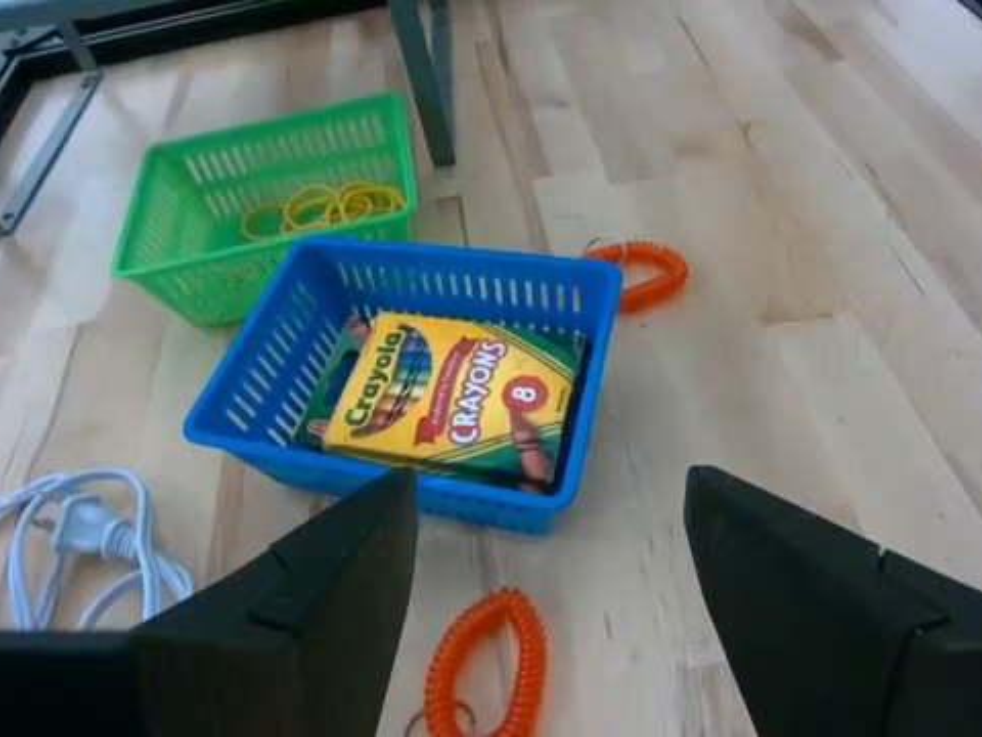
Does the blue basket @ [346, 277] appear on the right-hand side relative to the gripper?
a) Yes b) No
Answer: b
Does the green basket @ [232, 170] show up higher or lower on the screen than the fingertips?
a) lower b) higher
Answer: b
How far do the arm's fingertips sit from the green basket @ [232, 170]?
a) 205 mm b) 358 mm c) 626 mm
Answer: b
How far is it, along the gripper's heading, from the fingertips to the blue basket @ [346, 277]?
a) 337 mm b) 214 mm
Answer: b
